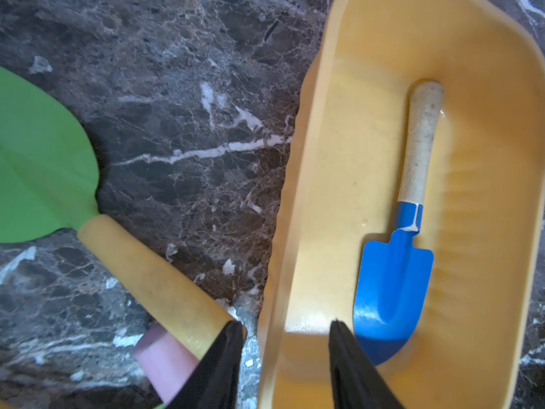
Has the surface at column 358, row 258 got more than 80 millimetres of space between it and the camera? Yes.
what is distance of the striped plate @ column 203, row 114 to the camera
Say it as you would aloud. No striped plate in view.
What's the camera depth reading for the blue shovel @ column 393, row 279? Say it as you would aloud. One hundred seventy-two millimetres.
